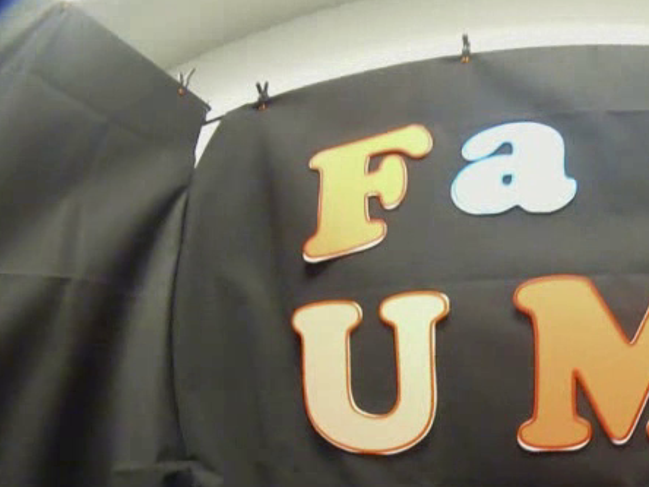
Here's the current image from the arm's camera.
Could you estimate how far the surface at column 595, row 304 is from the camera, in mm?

Approximately 684 millimeters.

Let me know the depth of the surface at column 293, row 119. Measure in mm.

1349 millimeters, roughly.

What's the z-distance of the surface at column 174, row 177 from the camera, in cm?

Maybe 129.0 centimeters.

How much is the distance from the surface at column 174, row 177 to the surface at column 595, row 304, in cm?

Somewhere around 111.1 centimeters.

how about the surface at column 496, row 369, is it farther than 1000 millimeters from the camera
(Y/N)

N

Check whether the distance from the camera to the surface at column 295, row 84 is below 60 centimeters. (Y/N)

N

